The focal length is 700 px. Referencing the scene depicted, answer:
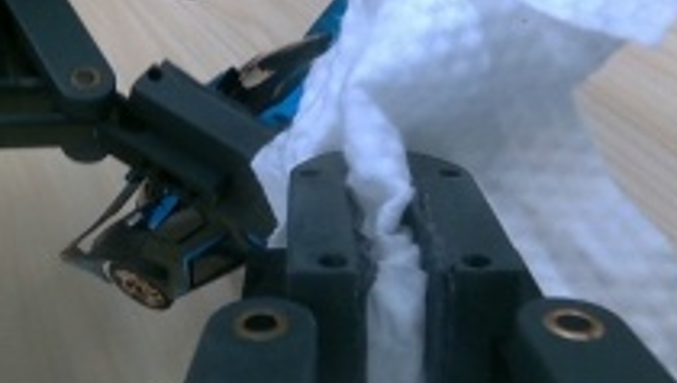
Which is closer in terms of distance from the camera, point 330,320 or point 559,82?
point 330,320

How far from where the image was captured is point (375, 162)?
9.2cm

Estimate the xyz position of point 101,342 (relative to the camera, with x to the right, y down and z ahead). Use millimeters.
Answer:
(-91, 58, 268)

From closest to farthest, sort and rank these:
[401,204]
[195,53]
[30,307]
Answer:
[401,204], [30,307], [195,53]

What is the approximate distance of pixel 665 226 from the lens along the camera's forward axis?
24.0 cm

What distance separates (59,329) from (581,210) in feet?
0.759

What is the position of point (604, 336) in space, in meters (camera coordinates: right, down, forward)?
(0.025, 0.014, 0.067)

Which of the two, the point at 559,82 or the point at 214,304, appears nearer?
the point at 559,82

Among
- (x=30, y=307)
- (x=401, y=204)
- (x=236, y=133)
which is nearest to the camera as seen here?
(x=401, y=204)

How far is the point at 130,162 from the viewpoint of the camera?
0.420ft

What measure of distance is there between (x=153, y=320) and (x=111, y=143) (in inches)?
6.22

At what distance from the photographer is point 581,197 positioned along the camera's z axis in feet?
0.355

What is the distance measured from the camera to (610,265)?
0.104 metres

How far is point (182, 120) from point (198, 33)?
284 mm

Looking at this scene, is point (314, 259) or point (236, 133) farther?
point (236, 133)

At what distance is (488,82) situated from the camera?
10.0 centimetres

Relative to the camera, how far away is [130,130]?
0.124 meters

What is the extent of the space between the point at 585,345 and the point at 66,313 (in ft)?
0.839

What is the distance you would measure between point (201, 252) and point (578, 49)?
0.082 metres

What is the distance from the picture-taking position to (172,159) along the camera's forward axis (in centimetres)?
12.4

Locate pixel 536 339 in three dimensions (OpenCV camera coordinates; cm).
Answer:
(1.8, 1.4, 6.7)

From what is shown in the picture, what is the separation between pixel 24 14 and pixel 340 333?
0.282 ft

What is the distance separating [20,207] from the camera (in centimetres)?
33.0
